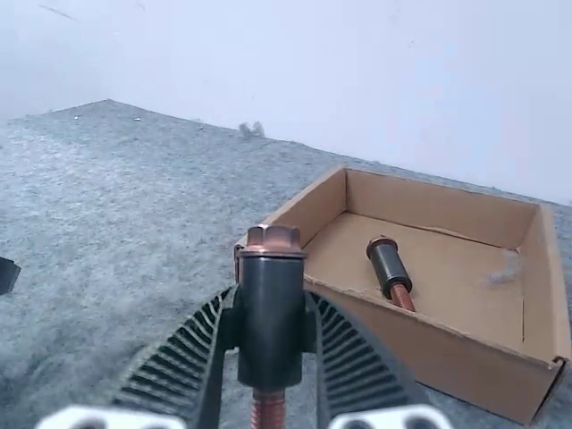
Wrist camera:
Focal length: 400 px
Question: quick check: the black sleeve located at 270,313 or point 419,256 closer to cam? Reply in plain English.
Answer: Going with the black sleeve located at 270,313.

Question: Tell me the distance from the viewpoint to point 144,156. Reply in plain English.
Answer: Around 17.9 inches.

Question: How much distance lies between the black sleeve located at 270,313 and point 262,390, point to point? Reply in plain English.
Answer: I get 0.8 inches.

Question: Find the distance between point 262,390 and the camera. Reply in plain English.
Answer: Close to 4.4 inches.

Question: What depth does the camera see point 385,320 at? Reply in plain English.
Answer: About 7.2 inches from the camera.

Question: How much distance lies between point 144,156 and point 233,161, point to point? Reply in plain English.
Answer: I get 4.0 inches.

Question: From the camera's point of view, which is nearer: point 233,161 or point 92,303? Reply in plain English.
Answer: point 92,303

